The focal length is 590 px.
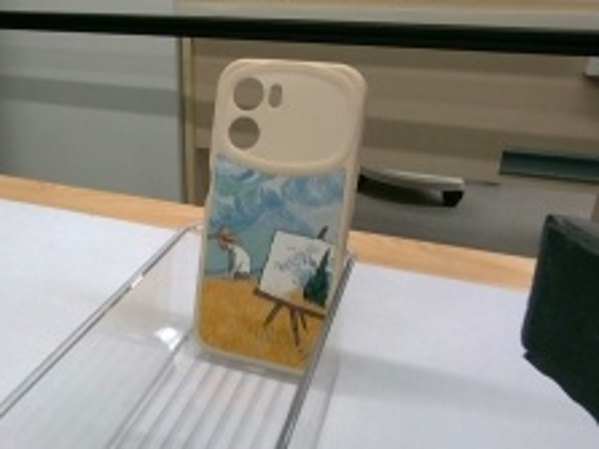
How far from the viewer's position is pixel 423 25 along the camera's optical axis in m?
1.08

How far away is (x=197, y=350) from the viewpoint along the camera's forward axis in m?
0.34

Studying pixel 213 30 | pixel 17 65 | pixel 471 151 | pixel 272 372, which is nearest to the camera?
pixel 272 372

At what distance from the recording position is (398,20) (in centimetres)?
135.5

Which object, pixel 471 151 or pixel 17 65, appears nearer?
pixel 471 151

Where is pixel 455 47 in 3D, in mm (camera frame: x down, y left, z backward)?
(-310, -265, -1060)

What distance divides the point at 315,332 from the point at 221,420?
2.68 inches

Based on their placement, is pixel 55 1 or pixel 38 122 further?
pixel 38 122

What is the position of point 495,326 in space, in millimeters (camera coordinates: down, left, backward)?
(64, -120, -396)

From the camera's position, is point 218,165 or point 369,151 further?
point 369,151

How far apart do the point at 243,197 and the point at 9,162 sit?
1.74 m

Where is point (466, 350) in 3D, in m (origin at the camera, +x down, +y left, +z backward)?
(0.074, -0.096, -0.370)

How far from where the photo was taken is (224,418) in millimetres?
297

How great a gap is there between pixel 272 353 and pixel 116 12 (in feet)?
4.57

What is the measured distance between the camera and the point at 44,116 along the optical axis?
167.7 cm

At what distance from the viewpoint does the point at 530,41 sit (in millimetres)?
1028

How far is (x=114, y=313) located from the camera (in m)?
0.26

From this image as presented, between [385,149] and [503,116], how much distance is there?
0.898 ft

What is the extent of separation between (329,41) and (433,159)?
20.21 inches

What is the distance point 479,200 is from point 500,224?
18.4cm

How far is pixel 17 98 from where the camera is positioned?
167.6 centimetres

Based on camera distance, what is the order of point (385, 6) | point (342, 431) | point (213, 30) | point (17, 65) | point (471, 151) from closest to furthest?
point (342, 431) → point (213, 30) → point (385, 6) → point (471, 151) → point (17, 65)

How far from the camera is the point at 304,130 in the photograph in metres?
0.31
